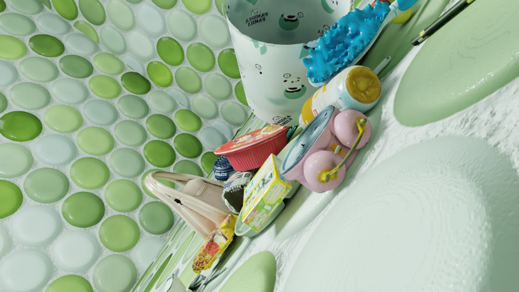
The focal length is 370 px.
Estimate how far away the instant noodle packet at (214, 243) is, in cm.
75.8
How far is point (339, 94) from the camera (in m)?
0.562
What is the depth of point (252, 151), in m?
0.834
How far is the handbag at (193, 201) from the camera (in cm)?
90.6
